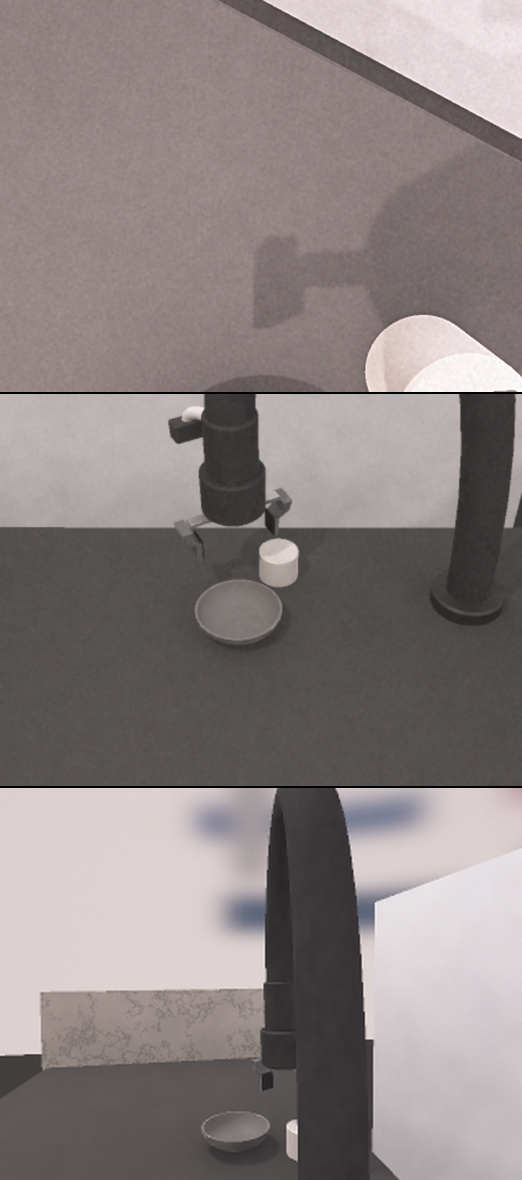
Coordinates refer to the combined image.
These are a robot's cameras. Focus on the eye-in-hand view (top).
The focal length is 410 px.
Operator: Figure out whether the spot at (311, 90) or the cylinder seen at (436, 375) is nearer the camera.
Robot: The cylinder seen at (436, 375)
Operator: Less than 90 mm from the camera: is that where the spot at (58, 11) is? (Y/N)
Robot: N
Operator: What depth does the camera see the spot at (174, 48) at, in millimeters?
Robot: 174 mm
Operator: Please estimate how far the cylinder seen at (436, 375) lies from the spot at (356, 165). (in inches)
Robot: 3.4 in
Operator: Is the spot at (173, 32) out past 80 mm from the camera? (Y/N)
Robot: Y
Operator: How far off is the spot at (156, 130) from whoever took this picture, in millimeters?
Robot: 176 mm
